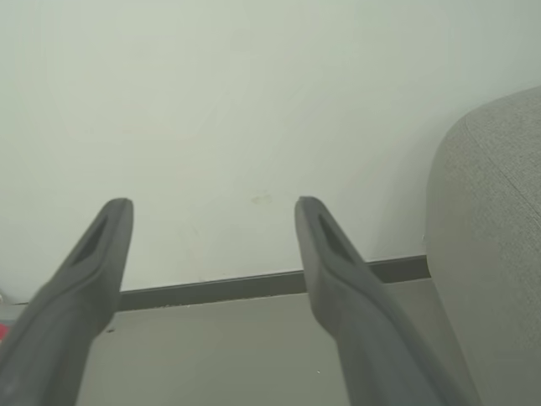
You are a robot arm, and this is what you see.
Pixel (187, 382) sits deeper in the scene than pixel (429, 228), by four inches.
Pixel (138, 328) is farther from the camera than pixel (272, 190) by five inches.
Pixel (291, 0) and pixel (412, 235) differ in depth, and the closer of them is pixel (291, 0).
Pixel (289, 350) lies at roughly twenty-six inches from the camera.
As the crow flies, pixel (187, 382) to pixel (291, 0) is twenty-three inches.
